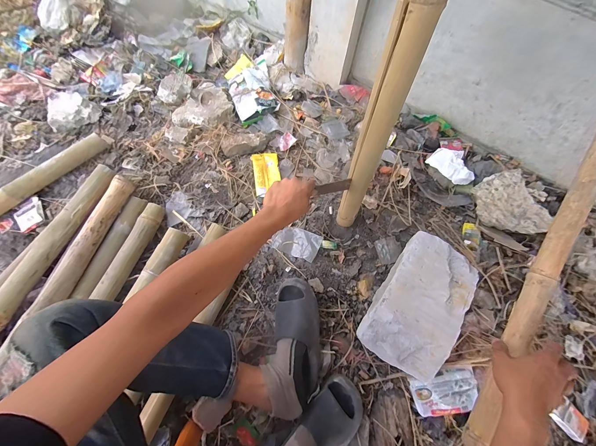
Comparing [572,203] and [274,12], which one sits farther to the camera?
[274,12]

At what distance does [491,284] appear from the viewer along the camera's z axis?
72.8 centimetres

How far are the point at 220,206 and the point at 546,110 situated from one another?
99.2cm

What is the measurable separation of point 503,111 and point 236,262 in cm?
93.0

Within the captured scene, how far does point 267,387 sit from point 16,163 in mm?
1040

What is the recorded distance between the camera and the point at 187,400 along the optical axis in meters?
0.621

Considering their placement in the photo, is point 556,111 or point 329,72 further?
point 329,72

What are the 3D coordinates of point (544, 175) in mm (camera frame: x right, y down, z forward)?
(817, -157, 842)

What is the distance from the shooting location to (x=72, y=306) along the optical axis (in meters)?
0.424

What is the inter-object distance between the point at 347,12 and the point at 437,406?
3.750ft

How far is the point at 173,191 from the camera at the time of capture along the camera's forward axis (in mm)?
817

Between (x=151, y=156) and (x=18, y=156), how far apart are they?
1.382ft

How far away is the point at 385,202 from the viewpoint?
86.4cm

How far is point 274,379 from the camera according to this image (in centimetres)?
54.8

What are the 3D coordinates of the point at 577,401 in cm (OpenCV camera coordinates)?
(72.3, 46.0, 65.6)

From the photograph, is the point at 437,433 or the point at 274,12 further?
the point at 274,12

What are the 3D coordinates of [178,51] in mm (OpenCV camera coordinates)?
(-522, -751, 1108)

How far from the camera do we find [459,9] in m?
0.694

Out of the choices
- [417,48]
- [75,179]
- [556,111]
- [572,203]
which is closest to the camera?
[417,48]

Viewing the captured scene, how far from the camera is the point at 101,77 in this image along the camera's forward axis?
1.006 metres

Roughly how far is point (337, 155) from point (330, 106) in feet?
0.759

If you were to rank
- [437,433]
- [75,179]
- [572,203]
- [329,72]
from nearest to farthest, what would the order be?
[572,203] < [437,433] < [75,179] < [329,72]

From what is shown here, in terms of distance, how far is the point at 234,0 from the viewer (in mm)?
1072
